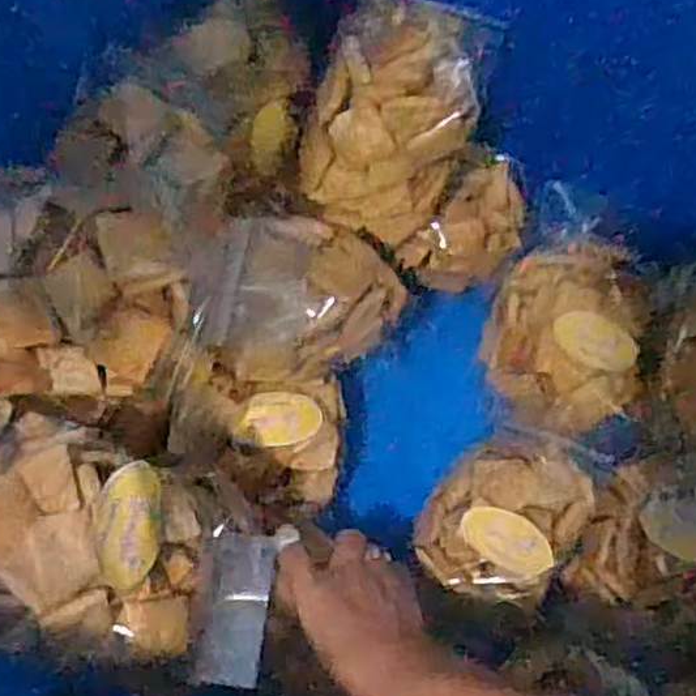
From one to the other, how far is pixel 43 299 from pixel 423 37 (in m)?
0.273

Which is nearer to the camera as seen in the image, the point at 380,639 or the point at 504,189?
the point at 380,639

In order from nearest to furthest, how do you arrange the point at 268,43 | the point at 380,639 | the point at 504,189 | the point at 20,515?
the point at 20,515 < the point at 380,639 < the point at 268,43 < the point at 504,189

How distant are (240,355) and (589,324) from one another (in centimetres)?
26.2

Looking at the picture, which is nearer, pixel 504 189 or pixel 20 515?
pixel 20 515

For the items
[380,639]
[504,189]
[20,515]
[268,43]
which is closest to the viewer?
[20,515]

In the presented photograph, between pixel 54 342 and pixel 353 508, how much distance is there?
308 millimetres

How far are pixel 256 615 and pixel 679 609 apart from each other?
317 millimetres

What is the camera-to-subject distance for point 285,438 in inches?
24.03

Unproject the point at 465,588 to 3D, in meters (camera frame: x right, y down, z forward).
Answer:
(0.084, 0.172, 0.616)

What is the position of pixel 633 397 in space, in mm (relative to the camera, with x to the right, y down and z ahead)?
(206, 36, 638)

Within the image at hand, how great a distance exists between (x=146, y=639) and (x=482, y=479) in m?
0.294

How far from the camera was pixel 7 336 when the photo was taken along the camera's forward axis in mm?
420

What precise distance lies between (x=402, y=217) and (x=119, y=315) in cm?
23.7

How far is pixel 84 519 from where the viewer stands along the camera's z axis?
0.404 metres

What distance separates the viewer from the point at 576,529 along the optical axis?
0.617 m

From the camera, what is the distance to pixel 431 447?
69.5 centimetres

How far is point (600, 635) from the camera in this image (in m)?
0.615

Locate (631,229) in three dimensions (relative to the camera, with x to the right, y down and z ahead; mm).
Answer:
(197, -82, 625)

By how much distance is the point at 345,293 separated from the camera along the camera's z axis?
1.832 ft

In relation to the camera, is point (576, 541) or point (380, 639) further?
point (576, 541)

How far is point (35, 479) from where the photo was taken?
16.10 inches

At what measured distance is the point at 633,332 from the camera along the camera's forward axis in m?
0.636
